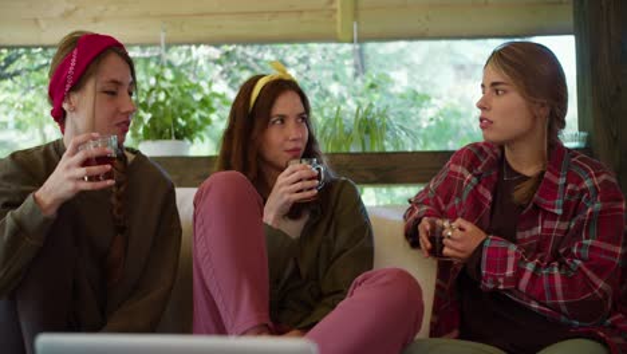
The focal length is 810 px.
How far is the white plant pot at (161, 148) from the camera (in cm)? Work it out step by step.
Edges: (138, 148), (189, 147)
Real size ~ 20.3 cm
Size in the image = sqrt((189 - 138)**2 + (148 - 147)**2) = 51 px
Distance from the camera = focal length * real size / size in the image = 810 * 20.3 / 51 = 322.4 cm
